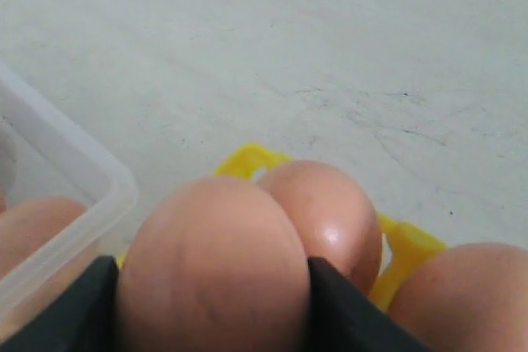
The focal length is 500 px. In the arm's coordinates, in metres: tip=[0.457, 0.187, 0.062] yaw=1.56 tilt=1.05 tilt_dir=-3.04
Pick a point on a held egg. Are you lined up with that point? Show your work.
Held egg: at (212, 291)
Where the gripper would land if it went straight down: (211, 291)
Error right in the picture ≈ 0.005 m
Error up in the picture ≈ -0.013 m
Picture right, in the arm's axes = (cos(yaw), sin(yaw)) = (cos(1.56), sin(1.56)) = (0.011, 1.000)
Picture up, in the arm's axes = (-sin(yaw), cos(yaw)) = (-1.000, 0.011)
Move = error right · picture right + error up · picture up = 0.005 · (0.011, 1.000) + (-0.013) · (-1.000, 0.011) = (0.013, 0.005) m
Goal = tip + move = (0.457, 0.187) + (0.013, 0.005) = (0.470, 0.192) m
Distance to move = √(0.013² + 0.005²) = 0.014 m
Lined up (within 0.02 m)? 0.014 < 0.02, so yes
